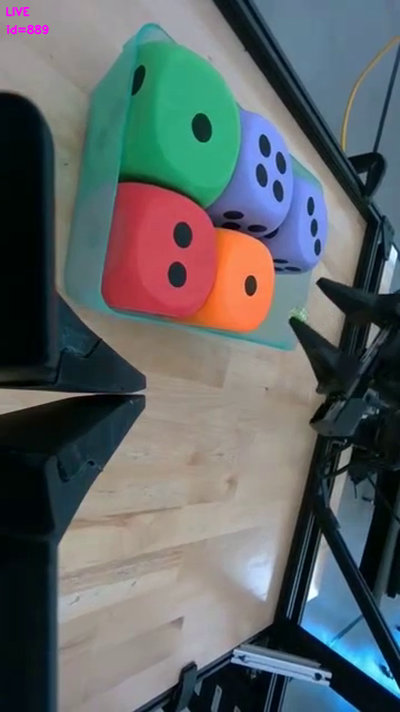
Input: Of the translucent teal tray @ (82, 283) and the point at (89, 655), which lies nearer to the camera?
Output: The translucent teal tray @ (82, 283)
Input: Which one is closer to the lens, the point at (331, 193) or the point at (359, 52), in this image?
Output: The point at (331, 193)
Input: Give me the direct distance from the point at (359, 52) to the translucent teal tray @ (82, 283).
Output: 280 centimeters
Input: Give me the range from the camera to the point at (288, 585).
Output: 60 centimeters
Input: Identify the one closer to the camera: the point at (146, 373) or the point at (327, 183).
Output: The point at (146, 373)
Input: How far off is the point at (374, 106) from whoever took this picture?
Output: 239 centimeters
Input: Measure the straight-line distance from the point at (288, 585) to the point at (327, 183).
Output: 64 centimeters
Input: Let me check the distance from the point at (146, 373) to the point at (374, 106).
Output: 295 centimeters
